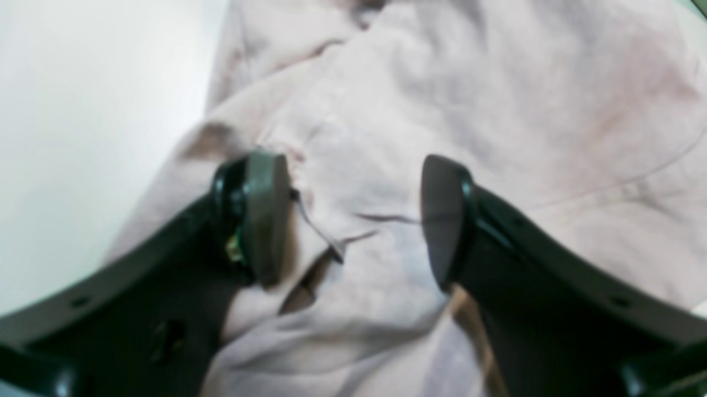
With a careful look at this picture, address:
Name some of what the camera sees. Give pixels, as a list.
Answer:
- t-shirt [497, 100]

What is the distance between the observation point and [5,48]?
167 millimetres

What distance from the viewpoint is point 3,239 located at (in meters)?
0.145

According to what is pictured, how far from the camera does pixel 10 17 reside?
0.563 ft
